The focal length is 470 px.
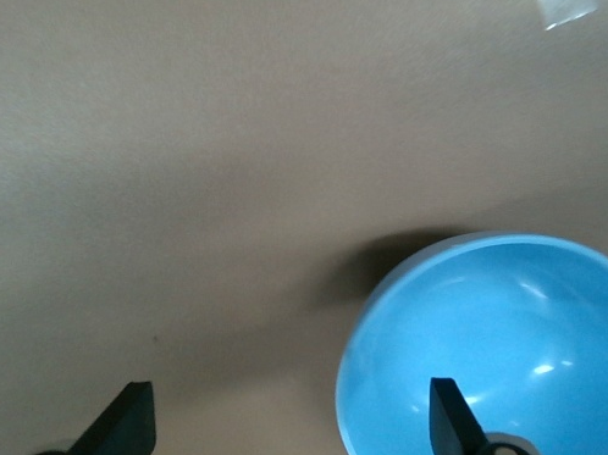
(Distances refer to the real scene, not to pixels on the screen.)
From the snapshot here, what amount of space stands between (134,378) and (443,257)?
0.568ft

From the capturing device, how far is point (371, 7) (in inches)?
7.96

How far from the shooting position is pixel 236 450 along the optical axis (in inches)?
10.31

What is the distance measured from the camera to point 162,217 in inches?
8.99

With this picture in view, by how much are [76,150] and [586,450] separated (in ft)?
0.883

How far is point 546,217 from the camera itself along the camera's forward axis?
0.742 feet

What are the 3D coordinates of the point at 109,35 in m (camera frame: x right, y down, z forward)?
(-0.085, -0.084, 0.207)

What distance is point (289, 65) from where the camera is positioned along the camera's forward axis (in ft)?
0.686

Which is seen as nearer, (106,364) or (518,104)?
(518,104)

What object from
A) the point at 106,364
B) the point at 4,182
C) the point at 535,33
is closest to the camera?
the point at 535,33

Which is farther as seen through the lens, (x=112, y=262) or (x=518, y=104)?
(x=112, y=262)

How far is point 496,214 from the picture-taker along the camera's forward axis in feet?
0.741

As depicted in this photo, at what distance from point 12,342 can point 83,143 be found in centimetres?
11.1

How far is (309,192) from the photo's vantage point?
0.734ft

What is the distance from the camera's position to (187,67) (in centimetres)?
21.0

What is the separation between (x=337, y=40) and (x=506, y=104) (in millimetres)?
83

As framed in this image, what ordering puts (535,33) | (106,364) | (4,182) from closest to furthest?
1. (535,33)
2. (4,182)
3. (106,364)

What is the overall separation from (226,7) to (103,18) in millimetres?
54

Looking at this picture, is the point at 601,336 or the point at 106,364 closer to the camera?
the point at 601,336

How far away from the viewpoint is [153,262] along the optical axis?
0.769 feet

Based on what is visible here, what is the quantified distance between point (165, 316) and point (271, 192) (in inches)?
3.30

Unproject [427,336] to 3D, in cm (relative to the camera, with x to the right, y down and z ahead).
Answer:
(6.0, 5.3, 22.9)

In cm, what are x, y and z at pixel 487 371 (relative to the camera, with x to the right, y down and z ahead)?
(9.2, 7.2, 23.4)
